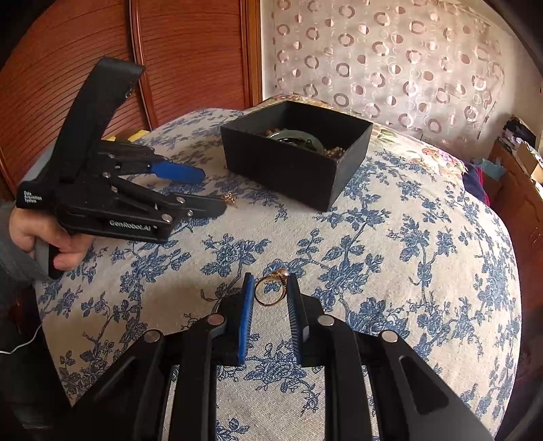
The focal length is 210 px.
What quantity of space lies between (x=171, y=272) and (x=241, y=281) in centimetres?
5.7

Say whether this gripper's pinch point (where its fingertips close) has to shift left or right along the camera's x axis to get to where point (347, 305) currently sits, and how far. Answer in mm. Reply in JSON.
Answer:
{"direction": "right", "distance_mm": 52}

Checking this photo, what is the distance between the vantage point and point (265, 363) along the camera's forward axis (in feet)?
0.355

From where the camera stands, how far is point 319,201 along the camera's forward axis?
18.1 cm

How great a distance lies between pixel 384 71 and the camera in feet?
4.044

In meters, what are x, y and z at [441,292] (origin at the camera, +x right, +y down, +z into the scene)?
(0.144, 0.054, 0.126)

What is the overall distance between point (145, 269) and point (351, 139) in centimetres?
26.7

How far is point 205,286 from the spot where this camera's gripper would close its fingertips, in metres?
0.051

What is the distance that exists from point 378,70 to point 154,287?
210.3 centimetres

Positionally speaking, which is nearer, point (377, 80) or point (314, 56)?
point (377, 80)

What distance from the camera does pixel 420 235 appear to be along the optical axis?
0.167 metres

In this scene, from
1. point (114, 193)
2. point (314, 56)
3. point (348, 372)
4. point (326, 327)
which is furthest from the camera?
point (314, 56)

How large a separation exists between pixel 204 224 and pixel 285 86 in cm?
227.2

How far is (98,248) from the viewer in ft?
0.537

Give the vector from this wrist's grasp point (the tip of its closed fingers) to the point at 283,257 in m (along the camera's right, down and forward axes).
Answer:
(0.009, -0.015, 0.029)

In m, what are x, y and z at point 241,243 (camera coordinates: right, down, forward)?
(-0.023, 0.011, 0.168)

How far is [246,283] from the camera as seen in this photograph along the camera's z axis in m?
0.108

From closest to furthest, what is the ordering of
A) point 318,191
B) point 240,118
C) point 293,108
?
1. point 318,191
2. point 240,118
3. point 293,108

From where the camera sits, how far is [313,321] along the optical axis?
81 mm

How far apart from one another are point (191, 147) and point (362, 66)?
192.9 cm

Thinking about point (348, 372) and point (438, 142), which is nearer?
point (348, 372)

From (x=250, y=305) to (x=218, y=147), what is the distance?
25.1cm

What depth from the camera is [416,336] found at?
10.8cm

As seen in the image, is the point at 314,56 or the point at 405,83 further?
the point at 314,56

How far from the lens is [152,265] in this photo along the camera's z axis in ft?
0.504

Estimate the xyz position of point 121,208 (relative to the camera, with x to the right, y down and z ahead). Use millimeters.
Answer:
(-91, -12, 103)

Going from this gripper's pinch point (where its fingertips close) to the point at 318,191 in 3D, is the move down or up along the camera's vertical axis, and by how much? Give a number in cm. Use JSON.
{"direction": "up", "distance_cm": 6.8}
